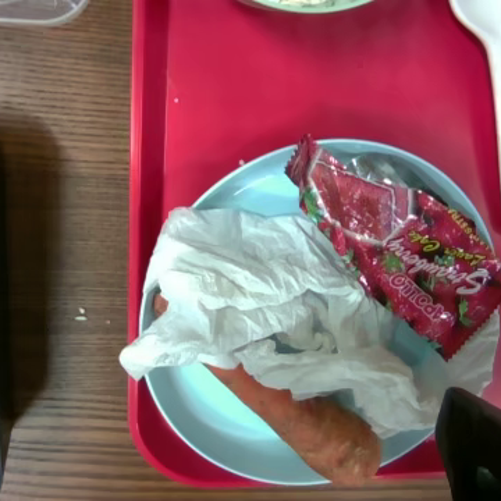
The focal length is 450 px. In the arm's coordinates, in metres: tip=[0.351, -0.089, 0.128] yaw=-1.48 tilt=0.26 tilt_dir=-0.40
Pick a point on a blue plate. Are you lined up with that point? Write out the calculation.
Blue plate: pixel (208, 415)
Spot straight below the gripper: (192, 287)
Error right in the picture: about 0.010 m
Error up in the picture: about -0.086 m
Picture right, in the arm's axes = (cos(yaw), sin(yaw)) = (cos(-1.48), sin(-1.48)) = (0.091, -0.996)
Picture up, in the arm's axes = (-sin(yaw), cos(yaw)) = (0.996, 0.091)
Move = error right * picture right + error up * picture up = 0.010 * (0.091, -0.996) + (-0.086) * (0.996, 0.091) = (-0.085, -0.018) m
New position = tip + move = (0.351, -0.089) + (-0.085, -0.018) = (0.266, -0.107) m
Length of the move = sqrt((-0.085)^2 + (-0.018)^2) = 0.087 m
Lined up (within 0.02 m)? 0.087 >= 0.02, so no
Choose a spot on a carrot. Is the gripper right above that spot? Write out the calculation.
Carrot: pixel (330, 437)
Spot straight below the gripper: (192, 287)
Error right in the picture: about 0.068 m
Error up in the picture: about -0.084 m
Picture right, in the arm's axes = (cos(yaw), sin(yaw)) = (cos(-1.48), sin(-1.48)) = (0.091, -0.996)
Picture up, in the arm's axes = (-sin(yaw), cos(yaw)) = (0.996, 0.091)
Move = error right * picture right + error up * picture up = 0.068 * (0.091, -0.996) + (-0.084) * (0.996, 0.091) = (-0.077, -0.075) m
New position = tip + move = (0.351, -0.089) + (-0.077, -0.075) = (0.274, -0.164) m
Length of the move = sqrt((-0.077)^2 + (-0.075)^2) = 0.107 m
Lined up (within 0.02 m)? 0.107 >= 0.02, so no
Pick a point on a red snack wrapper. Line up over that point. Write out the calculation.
Red snack wrapper: pixel (426, 269)
Spot straight below the gripper: (192, 287)
Error right in the picture: about 0.117 m
Error up in the picture: about -0.004 m
Picture right, in the arm's axes = (cos(yaw), sin(yaw)) = (cos(-1.48), sin(-1.48)) = (0.091, -0.996)
Picture up, in the arm's axes = (-sin(yaw), cos(yaw)) = (0.996, 0.091)
Move = error right * picture right + error up * picture up = 0.117 * (0.091, -0.996) + (-0.004) * (0.996, 0.091) = (0.007, -0.117) m
New position = tip + move = (0.351, -0.089) + (0.007, -0.117) = (0.358, -0.206) m
Length of the move = sqrt(0.007^2 + (-0.117)^2) = 0.117 m
Lined up before moving (within 0.02 m)? 0.117 >= 0.02, so no
